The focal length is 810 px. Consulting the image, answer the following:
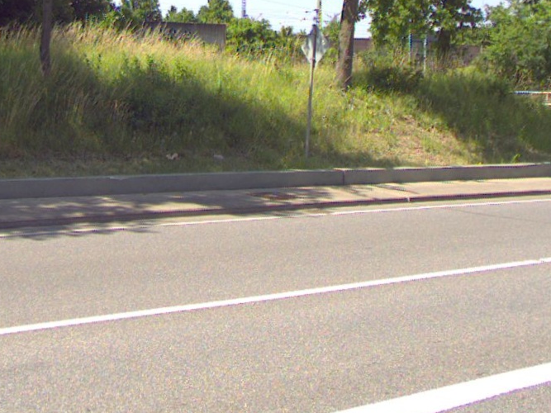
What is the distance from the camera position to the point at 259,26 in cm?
7937

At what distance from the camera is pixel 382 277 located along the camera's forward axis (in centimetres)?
792

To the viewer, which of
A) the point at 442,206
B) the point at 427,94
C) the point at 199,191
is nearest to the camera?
the point at 199,191

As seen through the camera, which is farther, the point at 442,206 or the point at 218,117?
the point at 218,117

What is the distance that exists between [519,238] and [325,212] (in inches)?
108

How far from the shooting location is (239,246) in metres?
9.13

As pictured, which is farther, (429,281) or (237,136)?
(237,136)

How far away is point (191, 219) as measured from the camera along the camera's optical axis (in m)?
11.0

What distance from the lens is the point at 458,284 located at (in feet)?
26.0

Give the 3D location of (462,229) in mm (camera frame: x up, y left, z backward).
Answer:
(-249, -2321, -11383)

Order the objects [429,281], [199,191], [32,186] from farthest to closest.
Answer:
[199,191], [32,186], [429,281]

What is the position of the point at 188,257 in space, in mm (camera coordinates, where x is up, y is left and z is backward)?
(-504, 900, -8456)

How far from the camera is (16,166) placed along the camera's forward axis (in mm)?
12686

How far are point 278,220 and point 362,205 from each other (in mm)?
2583

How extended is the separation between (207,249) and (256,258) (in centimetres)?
69

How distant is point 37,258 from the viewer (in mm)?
7825

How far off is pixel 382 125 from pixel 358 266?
12771mm

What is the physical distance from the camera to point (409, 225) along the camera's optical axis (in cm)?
1165

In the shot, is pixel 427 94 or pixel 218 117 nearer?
pixel 218 117

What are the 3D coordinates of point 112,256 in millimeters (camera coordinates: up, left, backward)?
(-497, 1638, -8183)

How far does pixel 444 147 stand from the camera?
21231mm

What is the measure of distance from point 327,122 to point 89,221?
10.1 m

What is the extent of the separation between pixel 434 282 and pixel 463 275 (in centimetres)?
61
